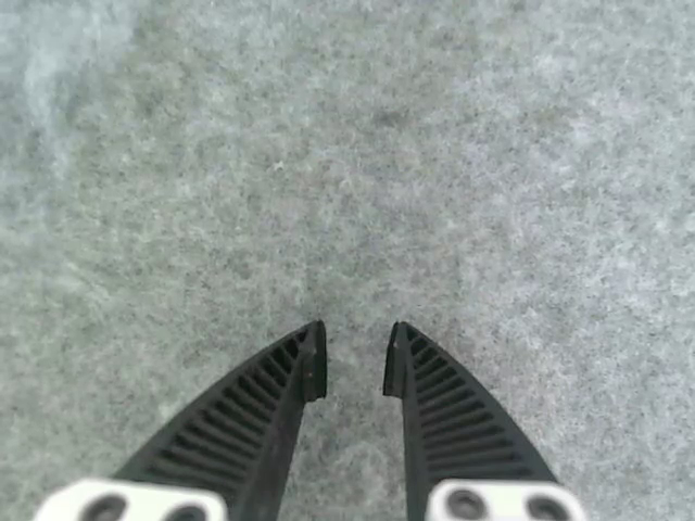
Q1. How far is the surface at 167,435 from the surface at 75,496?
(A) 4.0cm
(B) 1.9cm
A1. B

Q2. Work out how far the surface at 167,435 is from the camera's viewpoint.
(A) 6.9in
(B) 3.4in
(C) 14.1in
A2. B

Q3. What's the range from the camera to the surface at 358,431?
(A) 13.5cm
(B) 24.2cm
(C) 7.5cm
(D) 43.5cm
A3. A

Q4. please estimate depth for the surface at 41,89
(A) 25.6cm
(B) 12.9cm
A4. B

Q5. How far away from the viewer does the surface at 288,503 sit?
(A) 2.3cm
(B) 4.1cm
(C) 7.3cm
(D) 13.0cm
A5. D

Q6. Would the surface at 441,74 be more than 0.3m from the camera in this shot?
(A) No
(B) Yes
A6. A

